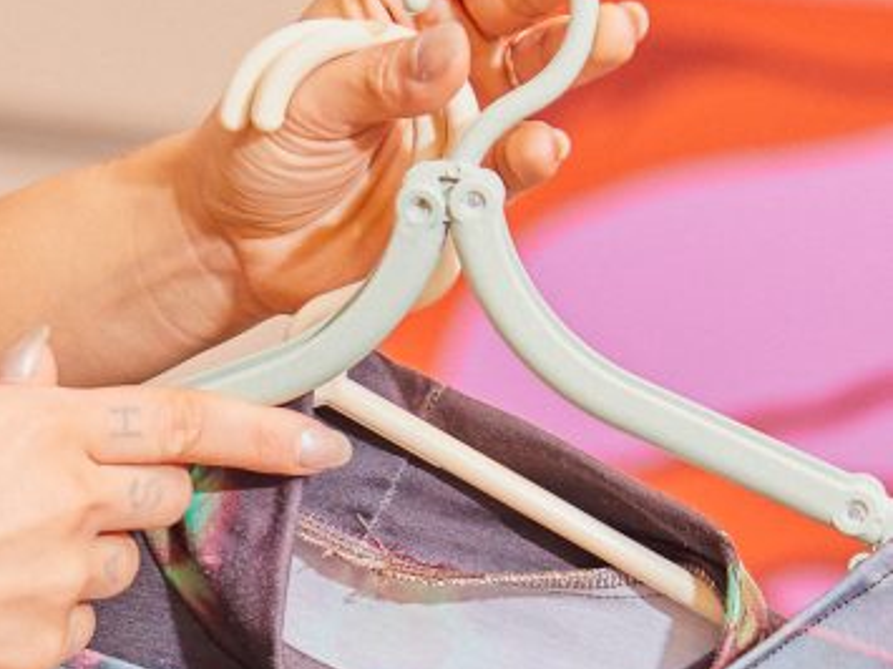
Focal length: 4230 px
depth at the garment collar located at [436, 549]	47 in
